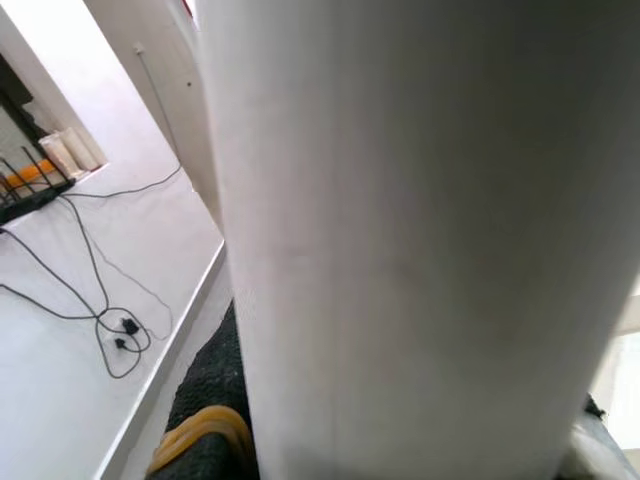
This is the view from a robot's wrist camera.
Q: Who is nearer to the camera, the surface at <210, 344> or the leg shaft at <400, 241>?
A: leg shaft at <400, 241>
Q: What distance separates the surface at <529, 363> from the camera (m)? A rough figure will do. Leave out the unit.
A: 0.05
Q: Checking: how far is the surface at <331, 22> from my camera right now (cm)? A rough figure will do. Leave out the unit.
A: 4
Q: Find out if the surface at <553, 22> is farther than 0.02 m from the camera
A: yes
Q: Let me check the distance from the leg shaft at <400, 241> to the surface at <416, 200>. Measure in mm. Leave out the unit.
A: 5
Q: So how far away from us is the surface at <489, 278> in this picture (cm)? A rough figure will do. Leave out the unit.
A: 5
